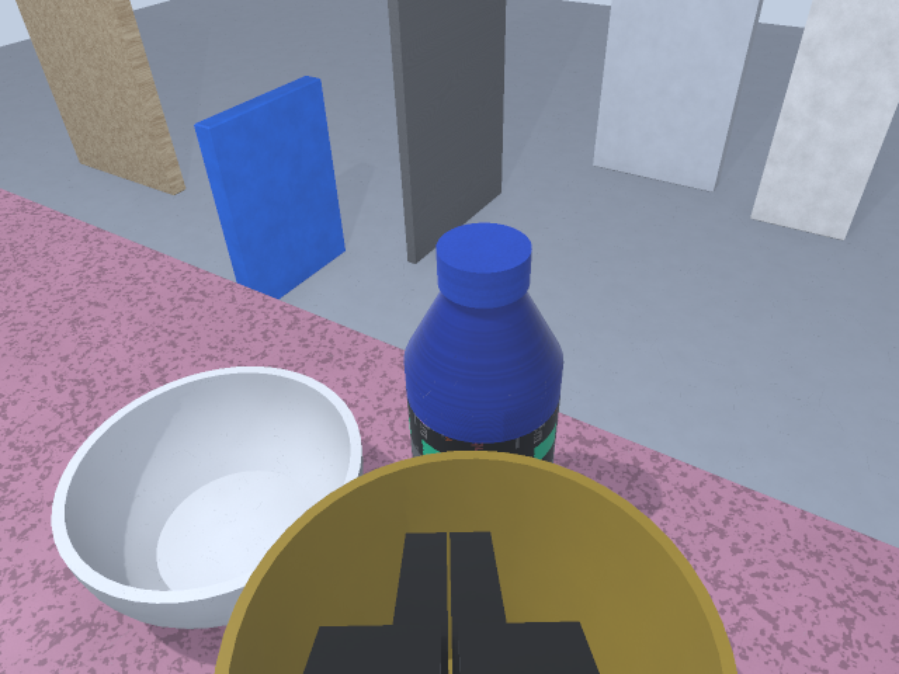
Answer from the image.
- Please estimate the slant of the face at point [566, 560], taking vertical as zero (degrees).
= 9
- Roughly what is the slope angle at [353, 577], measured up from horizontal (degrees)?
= 81
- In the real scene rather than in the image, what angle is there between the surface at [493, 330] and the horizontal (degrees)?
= 62
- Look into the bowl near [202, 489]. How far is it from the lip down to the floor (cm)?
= 4
